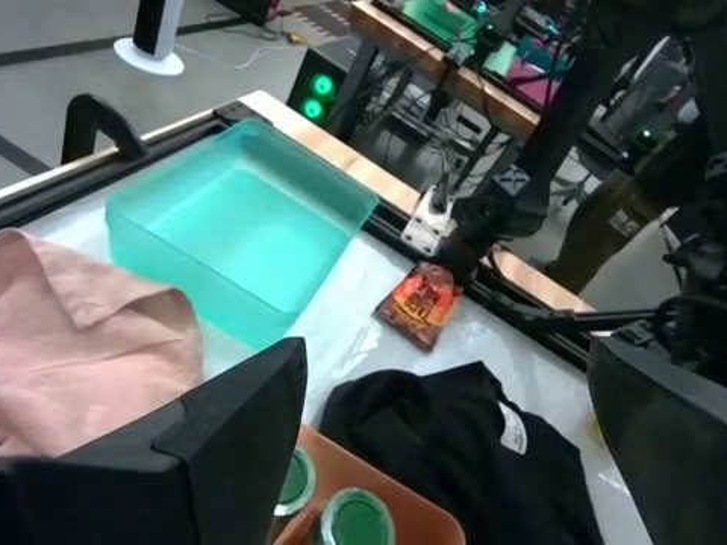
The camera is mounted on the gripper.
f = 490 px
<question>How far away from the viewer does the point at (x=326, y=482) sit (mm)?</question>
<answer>Maybe 356 mm.</answer>
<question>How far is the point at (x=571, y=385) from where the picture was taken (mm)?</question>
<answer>Roughly 637 mm.</answer>
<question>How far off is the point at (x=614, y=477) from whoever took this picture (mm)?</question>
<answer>Somewhere near 546 mm.</answer>
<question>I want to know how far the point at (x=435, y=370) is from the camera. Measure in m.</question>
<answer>The point at (x=435, y=370) sits about 0.546 m away.</answer>
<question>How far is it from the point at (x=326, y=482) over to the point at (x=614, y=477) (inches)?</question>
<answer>~15.1 in</answer>
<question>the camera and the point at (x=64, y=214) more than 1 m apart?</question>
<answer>no</answer>
